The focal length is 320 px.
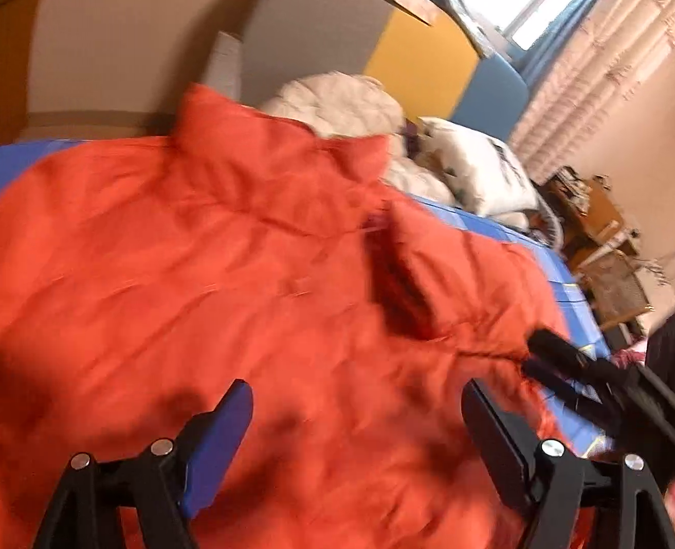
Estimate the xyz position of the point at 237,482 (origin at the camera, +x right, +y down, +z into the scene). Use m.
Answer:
(-0.048, 0.094, 0.118)

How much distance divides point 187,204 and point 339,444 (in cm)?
18.3

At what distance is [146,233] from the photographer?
0.171 m

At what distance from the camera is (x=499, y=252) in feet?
0.973

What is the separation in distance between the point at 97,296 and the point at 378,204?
244 mm

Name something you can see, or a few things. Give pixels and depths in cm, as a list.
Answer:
- white pillow [480,169]: 76.5 cm
- sleeve [464,287]: 24.5 cm
- orange jacket [213,277]: 18.1 cm

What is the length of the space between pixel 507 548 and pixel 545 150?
1.806m

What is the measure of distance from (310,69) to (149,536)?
0.967 m

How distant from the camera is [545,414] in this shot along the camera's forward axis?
23.4 centimetres

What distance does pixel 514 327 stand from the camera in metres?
0.257

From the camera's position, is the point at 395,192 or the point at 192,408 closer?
the point at 192,408

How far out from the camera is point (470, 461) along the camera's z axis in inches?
6.78

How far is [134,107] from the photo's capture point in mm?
966

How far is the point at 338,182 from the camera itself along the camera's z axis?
27.0cm

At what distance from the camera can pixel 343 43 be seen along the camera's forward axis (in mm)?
738

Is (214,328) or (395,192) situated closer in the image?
(214,328)

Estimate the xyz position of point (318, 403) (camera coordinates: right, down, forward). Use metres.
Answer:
(-0.011, 0.067, 0.158)

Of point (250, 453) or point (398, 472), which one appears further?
point (398, 472)
